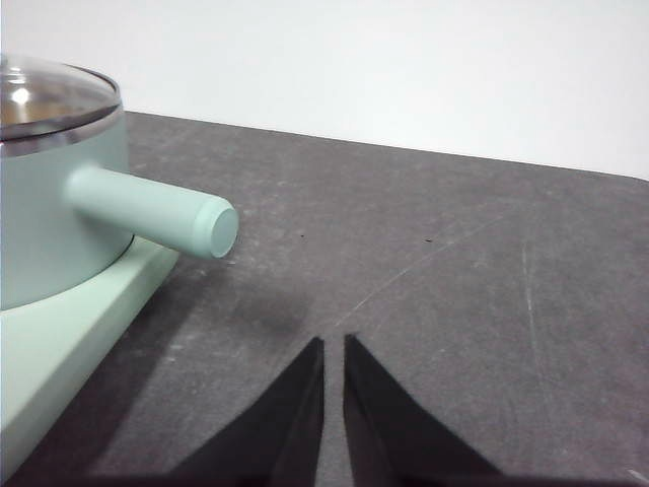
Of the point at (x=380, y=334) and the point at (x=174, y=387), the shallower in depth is the point at (x=174, y=387).
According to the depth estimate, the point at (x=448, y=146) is 0.71 metres from the camera.
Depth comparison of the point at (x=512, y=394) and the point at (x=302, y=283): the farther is the point at (x=302, y=283).
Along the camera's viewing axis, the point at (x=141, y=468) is 0.23 metres out.
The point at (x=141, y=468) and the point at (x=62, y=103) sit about 0.23 metres from each other.
